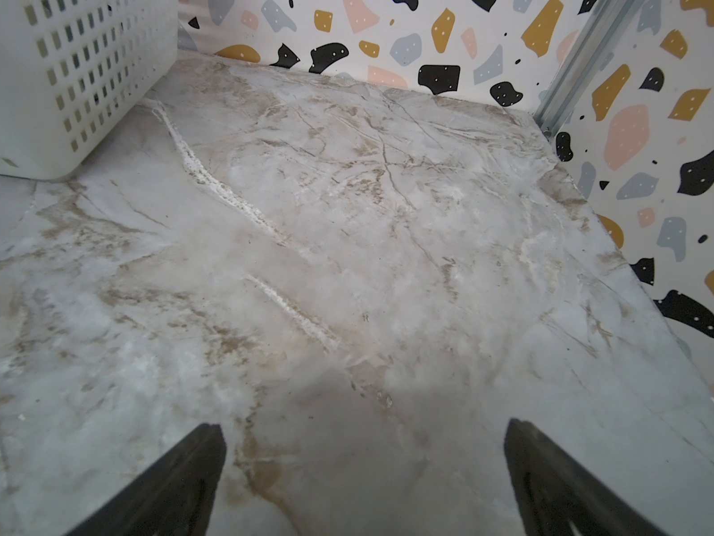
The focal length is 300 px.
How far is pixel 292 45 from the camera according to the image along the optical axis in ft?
1.23

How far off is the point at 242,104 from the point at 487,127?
0.27 m

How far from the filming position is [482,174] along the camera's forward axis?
11.27 inches

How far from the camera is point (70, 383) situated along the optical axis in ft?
0.45

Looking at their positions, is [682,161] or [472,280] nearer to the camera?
[472,280]

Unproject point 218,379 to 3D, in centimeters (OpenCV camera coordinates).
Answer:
(-6.7, 5.0, 14.9)

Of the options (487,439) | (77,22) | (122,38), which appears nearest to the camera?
(487,439)

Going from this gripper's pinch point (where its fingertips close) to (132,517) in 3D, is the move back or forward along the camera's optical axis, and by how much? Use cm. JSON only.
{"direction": "back", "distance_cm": 3.2}

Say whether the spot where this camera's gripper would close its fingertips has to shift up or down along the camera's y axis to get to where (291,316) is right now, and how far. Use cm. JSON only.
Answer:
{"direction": "up", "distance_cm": 2.5}

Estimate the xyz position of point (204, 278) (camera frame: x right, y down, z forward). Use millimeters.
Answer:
(-89, 5, 179)

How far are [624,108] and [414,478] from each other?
1.386 feet

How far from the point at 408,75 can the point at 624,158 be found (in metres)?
0.27

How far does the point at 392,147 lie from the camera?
288mm

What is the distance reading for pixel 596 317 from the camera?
0.21 m

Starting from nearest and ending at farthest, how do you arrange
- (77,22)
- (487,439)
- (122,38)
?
1. (487,439)
2. (77,22)
3. (122,38)

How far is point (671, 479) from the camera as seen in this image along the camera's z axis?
15.2 centimetres

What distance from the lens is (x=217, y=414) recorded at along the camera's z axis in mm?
140

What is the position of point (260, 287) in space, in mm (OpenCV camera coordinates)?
(-57, 11, 181)

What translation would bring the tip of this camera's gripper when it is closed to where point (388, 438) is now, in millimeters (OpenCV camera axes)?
(12, 26, 49)

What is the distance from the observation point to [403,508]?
0.425 feet

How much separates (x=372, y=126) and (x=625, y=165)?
283mm

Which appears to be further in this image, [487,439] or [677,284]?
[677,284]

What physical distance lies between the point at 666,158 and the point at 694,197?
0.05 meters

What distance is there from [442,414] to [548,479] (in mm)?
81

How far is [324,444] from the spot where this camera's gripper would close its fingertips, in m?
0.05

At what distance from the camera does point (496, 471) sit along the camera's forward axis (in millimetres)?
143

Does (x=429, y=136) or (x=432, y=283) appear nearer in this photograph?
(x=432, y=283)
